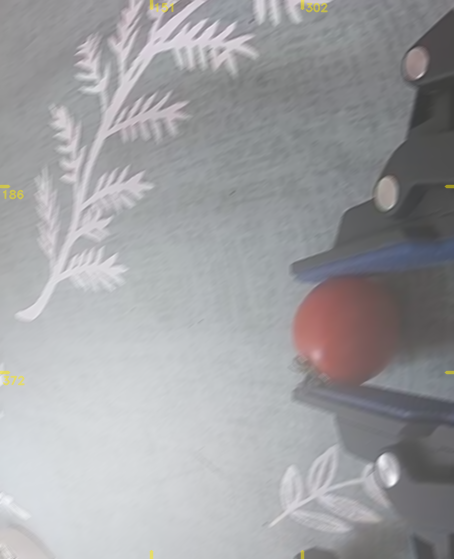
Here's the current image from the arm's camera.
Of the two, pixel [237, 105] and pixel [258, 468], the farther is pixel [258, 468].
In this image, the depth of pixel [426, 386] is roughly 5 inches.
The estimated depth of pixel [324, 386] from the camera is 4 inches.
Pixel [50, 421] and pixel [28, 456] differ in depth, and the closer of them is pixel [50, 421].
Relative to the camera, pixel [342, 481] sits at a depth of 6 inches.
